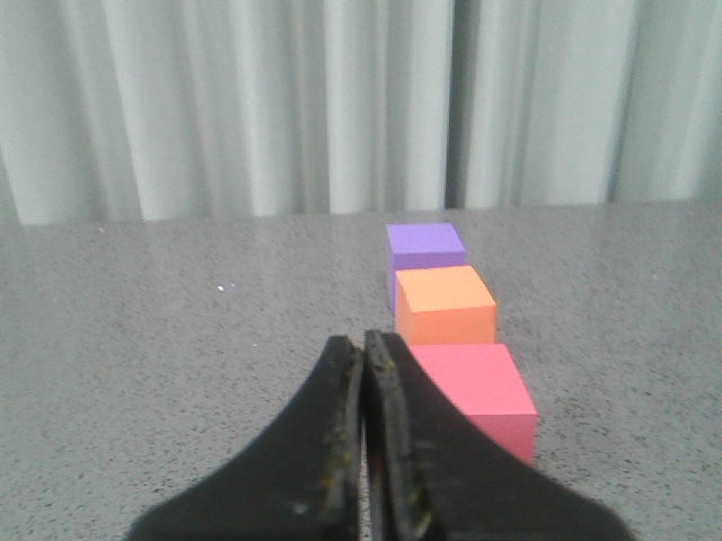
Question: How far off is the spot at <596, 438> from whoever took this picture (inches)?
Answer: Approximately 13.7 in

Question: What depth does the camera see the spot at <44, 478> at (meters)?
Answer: Approximately 0.326 m

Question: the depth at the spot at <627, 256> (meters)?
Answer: Approximately 0.577 m

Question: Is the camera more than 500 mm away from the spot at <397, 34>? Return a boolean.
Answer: True

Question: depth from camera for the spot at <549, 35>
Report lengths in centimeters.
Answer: Approximately 66.4 cm

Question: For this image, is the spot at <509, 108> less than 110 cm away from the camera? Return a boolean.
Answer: True

